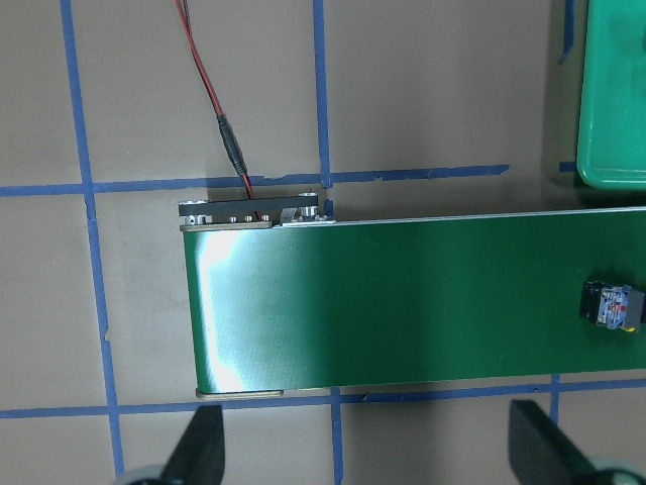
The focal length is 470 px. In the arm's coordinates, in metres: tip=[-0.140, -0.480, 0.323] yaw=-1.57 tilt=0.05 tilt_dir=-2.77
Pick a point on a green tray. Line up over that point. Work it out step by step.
Green tray: pixel (611, 156)
Where the gripper would land: (335, 265)
Offset right in the picture: about 0.283 m
Offset up in the picture: about 0.098 m
Picture right, in the arm's axes = (cos(yaw), sin(yaw)) = (cos(-1.57), sin(-1.57)) = (0.001, -1.000)
Picture up, in the arm's axes = (-sin(yaw), cos(yaw)) = (1.000, 0.001)
Move = offset right * picture right + offset up * picture up = 0.283 * (0.001, -1.000) + 0.098 * (1.000, 0.001) = (0.098, -0.283) m
Target = tip + move = (-0.140, -0.480) + (0.098, -0.283) = (-0.042, -0.763) m
Distance to move = sqrt(0.098^2 + (-0.283)^2) = 0.299 m
Lined up to begin with (within 0.02 m)? 0.299 >= 0.02, so no
